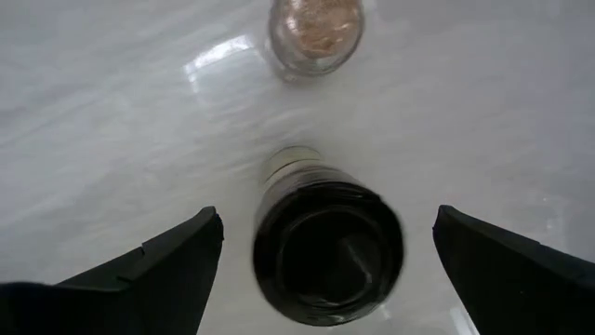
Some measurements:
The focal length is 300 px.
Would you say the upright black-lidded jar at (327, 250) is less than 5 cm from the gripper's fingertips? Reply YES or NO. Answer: YES
